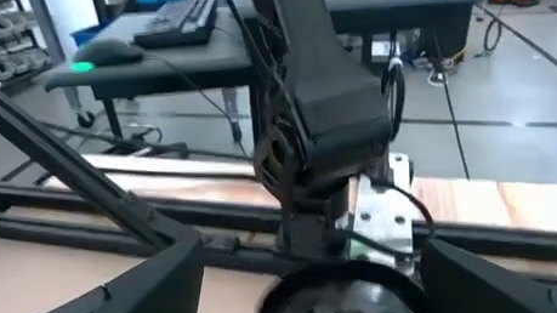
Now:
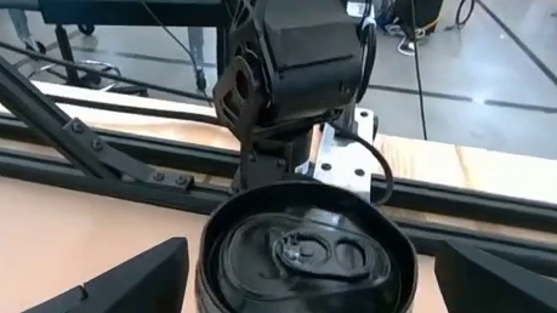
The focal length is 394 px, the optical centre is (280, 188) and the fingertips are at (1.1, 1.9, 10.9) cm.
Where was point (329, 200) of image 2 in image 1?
[370, 274]
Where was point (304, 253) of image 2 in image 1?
out of view
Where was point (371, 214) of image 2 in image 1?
[411, 288]
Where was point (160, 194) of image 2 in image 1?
[209, 256]
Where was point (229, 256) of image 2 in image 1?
out of view
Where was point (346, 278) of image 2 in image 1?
out of view
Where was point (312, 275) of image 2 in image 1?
out of view
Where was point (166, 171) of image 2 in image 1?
[213, 233]
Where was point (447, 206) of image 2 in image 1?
[493, 247]
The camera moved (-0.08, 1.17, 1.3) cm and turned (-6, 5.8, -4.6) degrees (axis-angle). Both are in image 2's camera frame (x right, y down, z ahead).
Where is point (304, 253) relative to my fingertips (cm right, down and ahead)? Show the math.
Same point in image 1: out of view, so can't triangulate
Estimated depth ≈ 10.6 cm
Right of the camera = (x - centre x) * depth / focal length = (304 - 280) * 10.6 / 394 = 0.6 cm
Down from the camera = (y - centre y) * depth / focal length = (253 - 188) * 10.6 / 394 = 1.7 cm
From the fingertips = (right, down, depth) - fingertips = (0.6, 1.7, 10.6) - (1.1, 1.9, 10.9) = (-0.5, -0.2, -0.3) cm
If I closed now, would that point be between the fingertips? yes
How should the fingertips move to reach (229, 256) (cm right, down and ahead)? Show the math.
Same point in image 1: out of view, so can't triangulate
Estimated depth ≈ 10.4 cm
Right of the camera = (x - centre x) * depth / focal length = (229 - 280) * 10.4 / 394 = -1.3 cm
Down from the camera = (y - centre y) * depth / focal length = (256 - 188) * 10.4 / 394 = 1.8 cm
From the fingertips = (right, down, depth) - fingertips = (-1.3, 1.8, 10.4) - (1.1, 1.9, 10.9) = (-2.4, -0.1, -0.5) cm
If I closed now, would that point be between the fingertips? maybe
